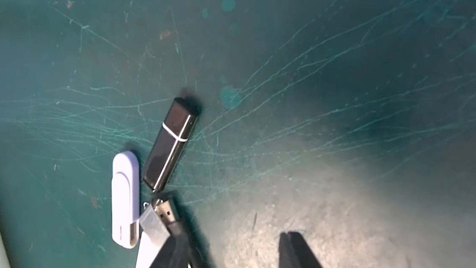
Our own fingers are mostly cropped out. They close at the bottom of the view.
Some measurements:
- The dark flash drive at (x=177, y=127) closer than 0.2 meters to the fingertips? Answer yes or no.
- Yes.
